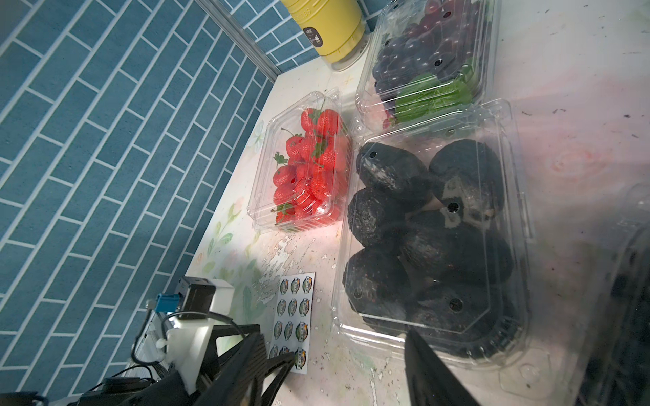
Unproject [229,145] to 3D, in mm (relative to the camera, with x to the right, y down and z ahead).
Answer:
(-297, -180, 684)

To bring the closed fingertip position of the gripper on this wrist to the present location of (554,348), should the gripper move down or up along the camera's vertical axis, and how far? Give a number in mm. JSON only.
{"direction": "down", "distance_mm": 47}

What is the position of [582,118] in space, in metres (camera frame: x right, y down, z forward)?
(0.241, -0.081, 0.216)

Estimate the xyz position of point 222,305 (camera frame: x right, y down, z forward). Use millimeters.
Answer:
(-118, 99, 254)

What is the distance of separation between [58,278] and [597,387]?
0.80 meters

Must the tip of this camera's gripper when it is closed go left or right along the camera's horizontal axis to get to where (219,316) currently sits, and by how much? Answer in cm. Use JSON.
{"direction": "left", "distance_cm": 11.3}

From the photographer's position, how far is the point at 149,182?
1.822ft

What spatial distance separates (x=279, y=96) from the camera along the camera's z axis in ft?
2.19

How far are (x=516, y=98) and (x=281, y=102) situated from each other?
546 mm

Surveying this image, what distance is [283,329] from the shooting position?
0.34 meters

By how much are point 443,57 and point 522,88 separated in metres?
0.11

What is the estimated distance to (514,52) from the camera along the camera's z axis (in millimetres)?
282

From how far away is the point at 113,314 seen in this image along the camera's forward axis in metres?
0.53

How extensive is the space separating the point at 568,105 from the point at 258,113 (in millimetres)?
718

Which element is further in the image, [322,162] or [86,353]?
[86,353]

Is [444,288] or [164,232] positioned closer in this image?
[444,288]

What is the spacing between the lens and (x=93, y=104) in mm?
477

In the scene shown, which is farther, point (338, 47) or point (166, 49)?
point (166, 49)

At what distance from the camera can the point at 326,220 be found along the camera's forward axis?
0.33 m

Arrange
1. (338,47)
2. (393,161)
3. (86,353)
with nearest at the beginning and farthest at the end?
(393,161)
(338,47)
(86,353)

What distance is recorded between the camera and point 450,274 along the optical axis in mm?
175

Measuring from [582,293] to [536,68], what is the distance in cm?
23.0

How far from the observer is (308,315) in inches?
12.52

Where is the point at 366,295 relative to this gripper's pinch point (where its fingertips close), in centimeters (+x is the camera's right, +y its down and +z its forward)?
(3.1, 1.4, 9.2)

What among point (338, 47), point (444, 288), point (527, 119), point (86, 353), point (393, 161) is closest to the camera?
point (444, 288)

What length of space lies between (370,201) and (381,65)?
7.39 inches

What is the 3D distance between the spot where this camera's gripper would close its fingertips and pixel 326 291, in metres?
0.23
